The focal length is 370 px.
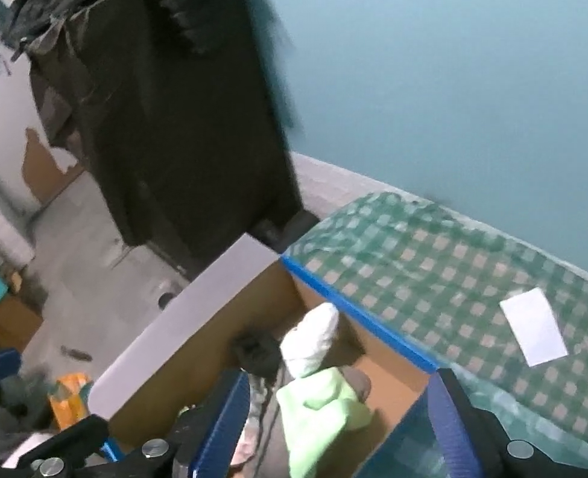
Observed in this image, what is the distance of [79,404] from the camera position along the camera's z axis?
1.01 metres

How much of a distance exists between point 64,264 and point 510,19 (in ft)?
7.27

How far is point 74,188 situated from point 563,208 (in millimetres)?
2822

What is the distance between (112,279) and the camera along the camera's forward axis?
1.66 m

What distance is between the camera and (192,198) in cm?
101.7

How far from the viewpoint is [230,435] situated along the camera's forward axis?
0.319 feet

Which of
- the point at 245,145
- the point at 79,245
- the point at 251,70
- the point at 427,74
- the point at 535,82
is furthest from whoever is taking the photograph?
the point at 79,245

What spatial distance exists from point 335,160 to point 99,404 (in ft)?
3.04

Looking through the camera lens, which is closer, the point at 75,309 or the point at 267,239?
the point at 267,239

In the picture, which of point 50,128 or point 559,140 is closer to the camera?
point 559,140

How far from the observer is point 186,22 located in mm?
720

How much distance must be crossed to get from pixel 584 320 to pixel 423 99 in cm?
65.2

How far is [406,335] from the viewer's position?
2.651 feet

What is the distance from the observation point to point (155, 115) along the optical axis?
2.680ft

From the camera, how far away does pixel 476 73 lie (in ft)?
2.05

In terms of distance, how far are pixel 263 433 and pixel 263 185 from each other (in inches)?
36.77

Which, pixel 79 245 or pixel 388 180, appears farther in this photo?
pixel 79 245

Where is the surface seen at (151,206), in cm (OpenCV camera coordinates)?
(-38.6, -9.5, 95.4)

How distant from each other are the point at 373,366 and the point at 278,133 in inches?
36.06

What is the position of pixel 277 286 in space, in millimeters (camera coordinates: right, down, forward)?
(-21, 59, 458)

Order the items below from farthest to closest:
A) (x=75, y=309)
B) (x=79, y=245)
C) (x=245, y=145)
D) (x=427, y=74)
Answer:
1. (x=79, y=245)
2. (x=75, y=309)
3. (x=245, y=145)
4. (x=427, y=74)

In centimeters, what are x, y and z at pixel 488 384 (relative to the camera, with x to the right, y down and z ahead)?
(23.4, 17.4, 38.1)

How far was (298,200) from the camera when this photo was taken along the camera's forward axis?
1396 mm
